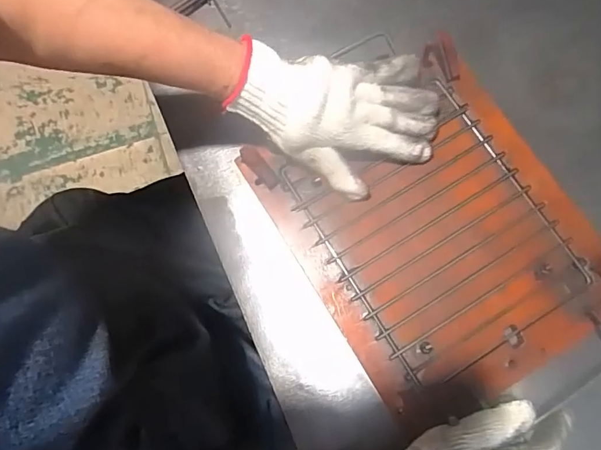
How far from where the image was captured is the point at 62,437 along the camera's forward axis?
234 mm

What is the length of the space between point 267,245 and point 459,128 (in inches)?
8.62

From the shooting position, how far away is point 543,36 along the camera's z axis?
1.554ft

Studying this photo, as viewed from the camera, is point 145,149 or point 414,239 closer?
point 414,239

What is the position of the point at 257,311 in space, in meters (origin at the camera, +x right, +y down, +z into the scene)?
(-0.040, 0.080, 0.429)

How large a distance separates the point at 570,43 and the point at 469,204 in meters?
0.216

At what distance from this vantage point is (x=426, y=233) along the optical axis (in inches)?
16.56

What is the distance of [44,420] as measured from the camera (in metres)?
0.230

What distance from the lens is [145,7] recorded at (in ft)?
1.108

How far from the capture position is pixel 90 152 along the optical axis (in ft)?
4.073

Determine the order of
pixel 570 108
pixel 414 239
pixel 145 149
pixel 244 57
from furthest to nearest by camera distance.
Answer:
pixel 145 149 → pixel 570 108 → pixel 414 239 → pixel 244 57

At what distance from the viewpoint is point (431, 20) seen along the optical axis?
19.32 inches

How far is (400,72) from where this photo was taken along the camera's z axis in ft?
1.436

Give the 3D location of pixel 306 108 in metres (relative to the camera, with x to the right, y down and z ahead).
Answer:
(0.005, -0.097, 0.387)

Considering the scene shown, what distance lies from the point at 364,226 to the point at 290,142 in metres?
0.102

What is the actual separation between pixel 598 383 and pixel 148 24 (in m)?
0.470

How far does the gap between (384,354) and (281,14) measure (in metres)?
0.362

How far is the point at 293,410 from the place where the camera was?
40.6cm

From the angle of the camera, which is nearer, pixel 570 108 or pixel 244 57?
pixel 244 57

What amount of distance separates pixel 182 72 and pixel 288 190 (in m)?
0.141

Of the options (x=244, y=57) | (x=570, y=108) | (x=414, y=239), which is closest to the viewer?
(x=244, y=57)

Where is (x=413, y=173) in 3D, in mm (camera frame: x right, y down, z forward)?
(108, -49, 435)
